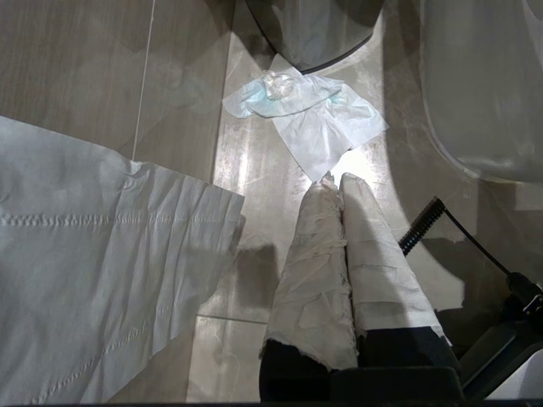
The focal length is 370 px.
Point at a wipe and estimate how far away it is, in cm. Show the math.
Pixel: (327, 120)
Endpoints: (283, 141), (334, 79)
Size in pixels = sqrt((334 - 283)^2 + (141 - 79)^2) = 80 px
True size ≈ 13.6 cm
Depth = focal length * true size / size in pixels = 370 * 13.6 / 80 = 62.9 cm
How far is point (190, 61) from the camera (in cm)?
47.6
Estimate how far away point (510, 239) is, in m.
0.618
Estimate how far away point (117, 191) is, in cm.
13.3
